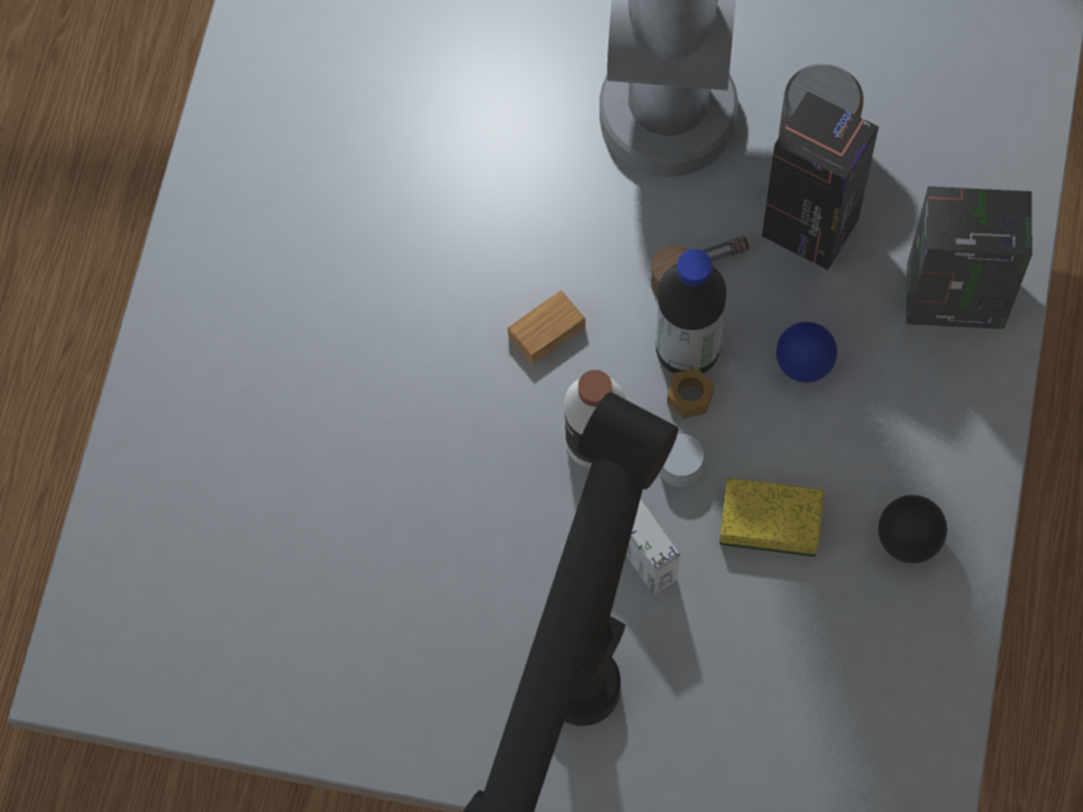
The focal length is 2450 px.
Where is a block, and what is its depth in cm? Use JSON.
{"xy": [546, 327], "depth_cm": 229.0}
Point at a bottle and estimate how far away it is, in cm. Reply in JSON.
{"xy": [690, 314], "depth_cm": 216.8}
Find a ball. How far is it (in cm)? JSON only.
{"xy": [806, 352], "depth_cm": 223.9}
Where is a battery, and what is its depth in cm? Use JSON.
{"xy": [727, 248], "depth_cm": 232.5}
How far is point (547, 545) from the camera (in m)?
2.233
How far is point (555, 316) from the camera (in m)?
2.293
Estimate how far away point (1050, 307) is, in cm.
319.2
